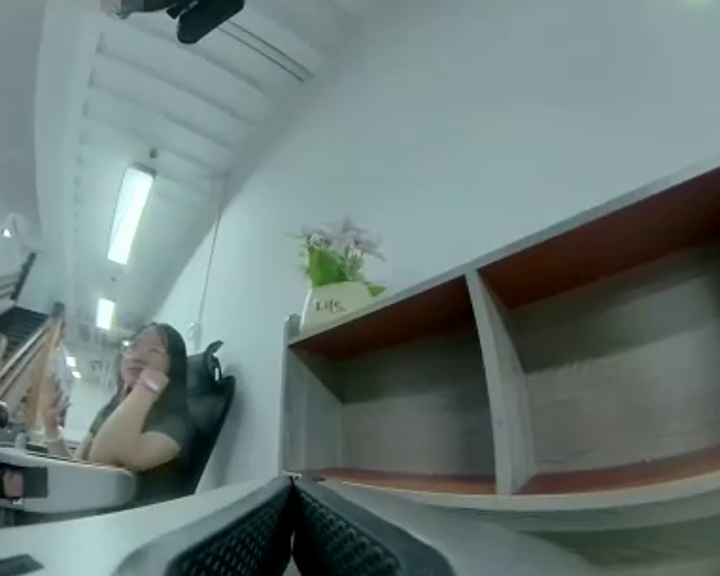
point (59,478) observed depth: 3 inches
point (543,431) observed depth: 11 inches
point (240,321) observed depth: 37 inches
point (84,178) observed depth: 64 inches
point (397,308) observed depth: 14 inches
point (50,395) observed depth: 17 inches
